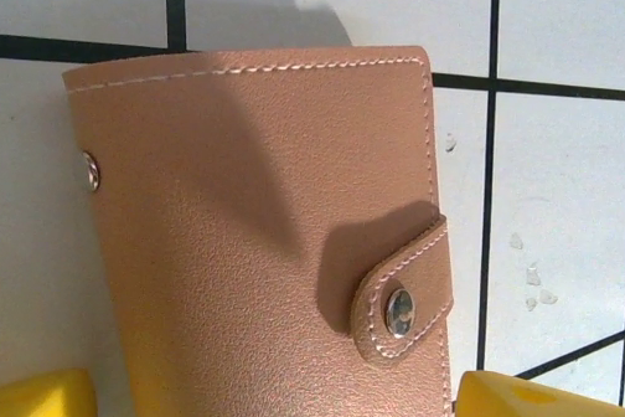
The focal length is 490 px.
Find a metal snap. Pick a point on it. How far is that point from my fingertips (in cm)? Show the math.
Where the fingertips would meet: at (274, 393), depth ≈ 9.4 cm
Metal snap: at (399, 312), depth ≈ 9.8 cm
Forward = object depth - fingertip depth = 9.8 - 9.4 = 0.4 cm
Right of the fingertips ≈ 2.5 cm
Down from the fingertips ≈ -1.5 cm
Total distance = √(forward² + right² + down²) = √(0.4² + 2.5² + (-1.5)²) = 2.9 cm
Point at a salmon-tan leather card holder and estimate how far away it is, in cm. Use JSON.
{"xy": [273, 231], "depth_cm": 8.3}
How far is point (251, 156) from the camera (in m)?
0.079
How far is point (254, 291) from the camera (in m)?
0.082
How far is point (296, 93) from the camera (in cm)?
8.3
